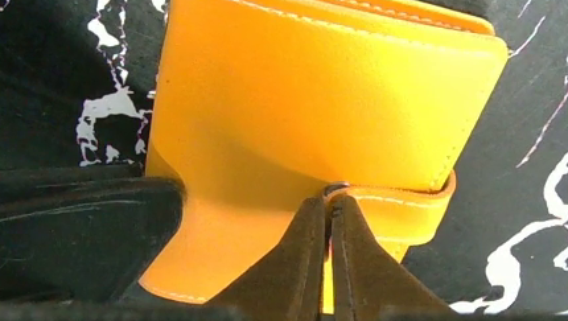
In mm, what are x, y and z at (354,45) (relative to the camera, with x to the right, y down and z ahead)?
(15, -24, 117)

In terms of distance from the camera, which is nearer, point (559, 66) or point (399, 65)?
point (399, 65)

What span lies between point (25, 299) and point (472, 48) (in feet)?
0.35

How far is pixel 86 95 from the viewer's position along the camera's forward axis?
151mm

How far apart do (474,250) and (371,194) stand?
67mm

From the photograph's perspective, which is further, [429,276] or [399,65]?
[429,276]

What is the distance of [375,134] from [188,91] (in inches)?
1.70

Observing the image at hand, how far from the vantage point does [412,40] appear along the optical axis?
11.6 centimetres

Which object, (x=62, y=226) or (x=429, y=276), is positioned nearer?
(x=62, y=226)

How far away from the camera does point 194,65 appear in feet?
0.41

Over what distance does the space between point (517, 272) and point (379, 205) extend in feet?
0.28

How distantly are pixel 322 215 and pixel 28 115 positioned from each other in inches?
3.32

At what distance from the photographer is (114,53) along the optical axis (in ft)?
0.47

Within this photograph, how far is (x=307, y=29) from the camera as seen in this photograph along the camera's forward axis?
11.5 cm

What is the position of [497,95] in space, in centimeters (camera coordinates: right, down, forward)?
(5.7, -1.7, 14.8)

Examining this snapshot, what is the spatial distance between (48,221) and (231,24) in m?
0.05

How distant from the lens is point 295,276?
9.2 centimetres

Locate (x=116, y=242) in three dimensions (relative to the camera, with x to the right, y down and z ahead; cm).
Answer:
(-3.8, 1.8, 13.5)

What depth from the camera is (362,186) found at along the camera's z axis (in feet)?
0.46

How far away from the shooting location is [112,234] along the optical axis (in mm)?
134

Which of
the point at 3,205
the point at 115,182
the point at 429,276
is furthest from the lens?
the point at 429,276

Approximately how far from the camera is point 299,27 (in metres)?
0.12

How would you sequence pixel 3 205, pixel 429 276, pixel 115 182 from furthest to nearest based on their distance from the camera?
pixel 429 276 > pixel 115 182 > pixel 3 205
